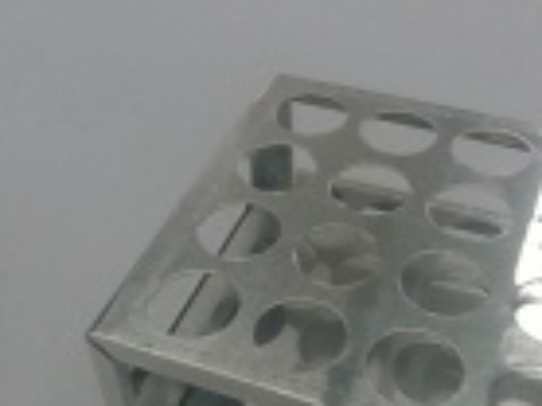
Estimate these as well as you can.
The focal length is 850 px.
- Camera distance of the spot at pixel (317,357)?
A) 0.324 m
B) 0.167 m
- B
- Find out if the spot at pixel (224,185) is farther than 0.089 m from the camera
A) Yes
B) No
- A
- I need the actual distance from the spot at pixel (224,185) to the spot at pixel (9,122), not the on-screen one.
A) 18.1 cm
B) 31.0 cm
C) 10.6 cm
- A
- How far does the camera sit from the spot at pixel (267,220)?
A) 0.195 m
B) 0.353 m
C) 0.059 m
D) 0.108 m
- A
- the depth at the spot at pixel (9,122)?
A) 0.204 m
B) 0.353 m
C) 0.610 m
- B
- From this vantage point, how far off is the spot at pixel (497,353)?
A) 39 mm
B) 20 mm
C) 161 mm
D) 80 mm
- C
